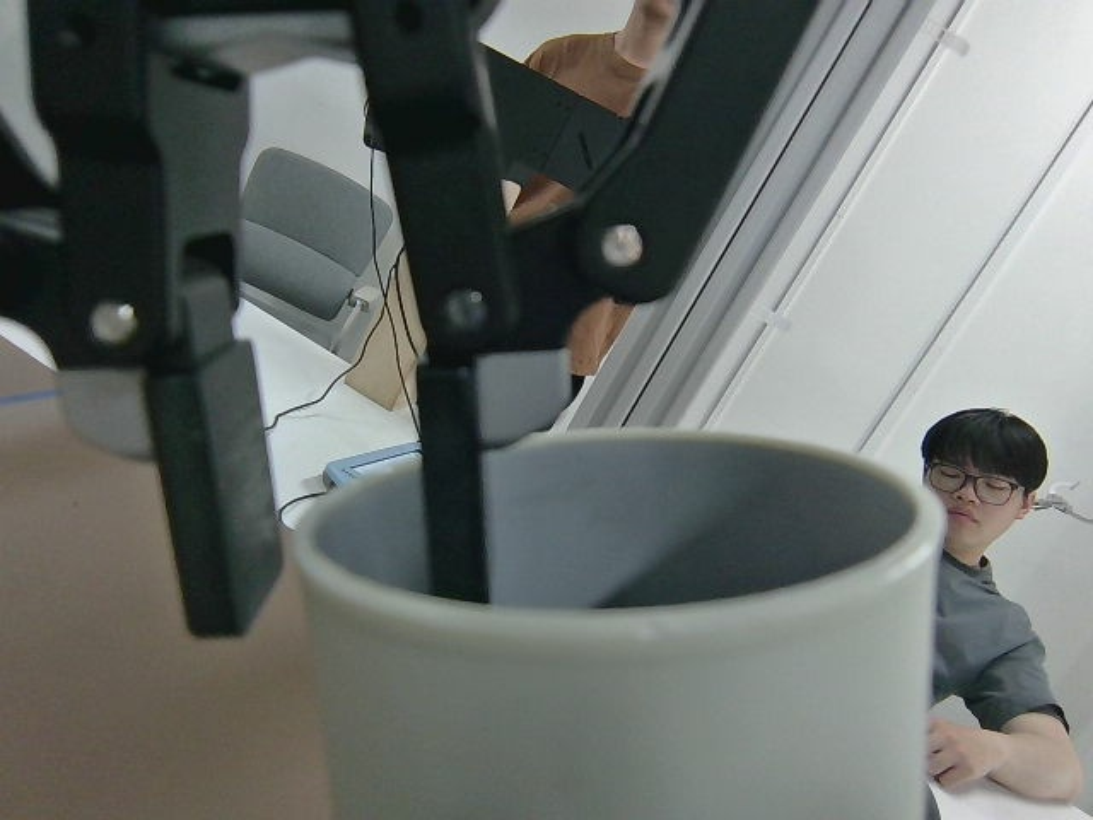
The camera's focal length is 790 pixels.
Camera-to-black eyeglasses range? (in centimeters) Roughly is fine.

134 cm

